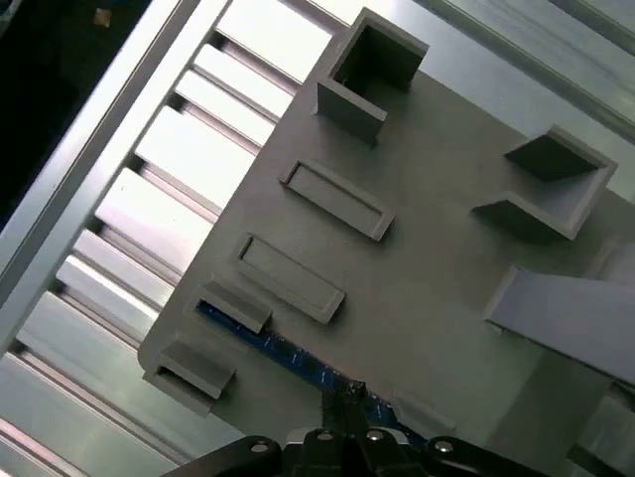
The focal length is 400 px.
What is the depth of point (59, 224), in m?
0.211
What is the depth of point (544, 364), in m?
0.202
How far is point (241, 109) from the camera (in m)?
0.210
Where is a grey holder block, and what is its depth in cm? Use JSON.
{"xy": [314, 181], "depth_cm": 19.3}
